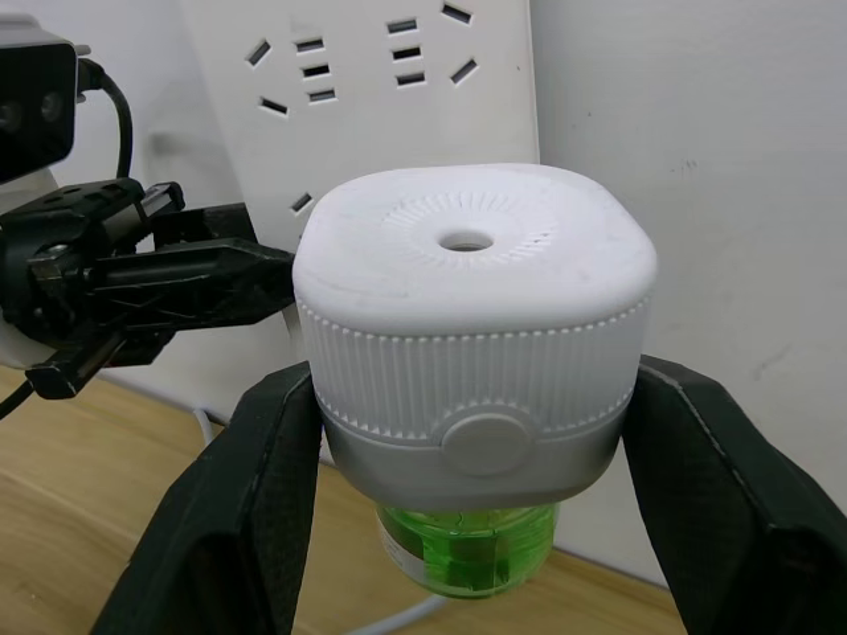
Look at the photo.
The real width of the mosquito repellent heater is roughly 2.0 in.
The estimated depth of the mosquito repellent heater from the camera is 2.7 in.
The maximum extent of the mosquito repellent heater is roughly 3.6 in.
